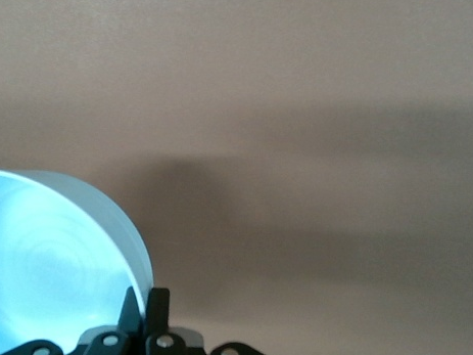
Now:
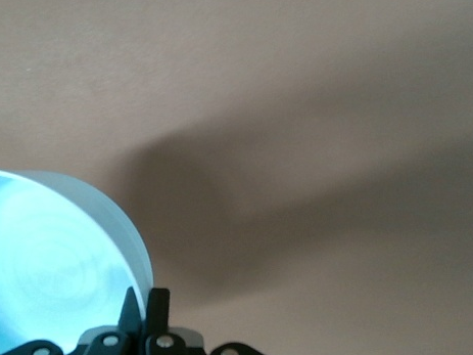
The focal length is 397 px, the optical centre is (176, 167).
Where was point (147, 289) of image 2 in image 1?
on the gripper
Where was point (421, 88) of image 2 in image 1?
[162, 152]
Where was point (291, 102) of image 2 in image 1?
[61, 124]
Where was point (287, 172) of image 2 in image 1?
hidden
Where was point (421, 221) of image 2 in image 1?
hidden
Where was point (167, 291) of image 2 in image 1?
on the gripper
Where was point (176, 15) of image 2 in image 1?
out of view
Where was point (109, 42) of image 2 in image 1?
out of view
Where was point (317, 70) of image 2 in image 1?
[87, 104]
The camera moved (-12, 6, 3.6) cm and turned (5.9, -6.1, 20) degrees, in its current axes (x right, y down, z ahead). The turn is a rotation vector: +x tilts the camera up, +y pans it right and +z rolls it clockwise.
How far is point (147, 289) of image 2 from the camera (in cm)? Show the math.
Same point in image 1: it moves with the camera, so can't triangulate
Estimated depth ≈ 14.8 cm
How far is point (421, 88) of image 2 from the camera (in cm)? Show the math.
Same point in image 1: (162, 152)
Lens distortion: small
With the camera's turn undone = (162, 152) rotated by (-5.9, 6.1, -20) degrees = (206, 191)
Shift in x = 206 − 421 = -215 px
Pixels from centre = 206 − 176 = 30 px
Depth = (focal length × move right − pixels from centre × move ahead) / shift = (397 × (-12) − 30 × 3.6) / (-215) = (-4764 − 108) / (-215) = -4872 / (-215) = 22.7 cm
